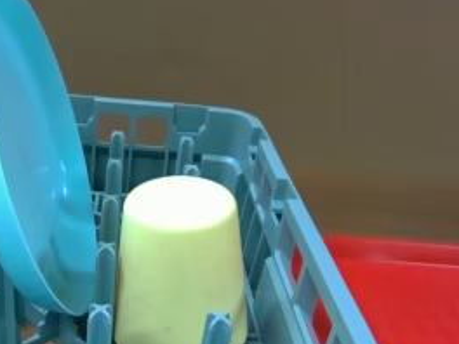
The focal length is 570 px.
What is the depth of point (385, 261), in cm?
47.1
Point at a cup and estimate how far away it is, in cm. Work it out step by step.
Location: (181, 271)
Endpoints: (119, 269), (242, 269)
Apparent size = 242 - 119 = 123 px
Real size ≈ 6.2 cm
Distance = focal length × real size / apparent size = 570 × 6.2 / 123 = 28.7 cm
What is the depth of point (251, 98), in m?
0.596
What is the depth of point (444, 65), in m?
0.581
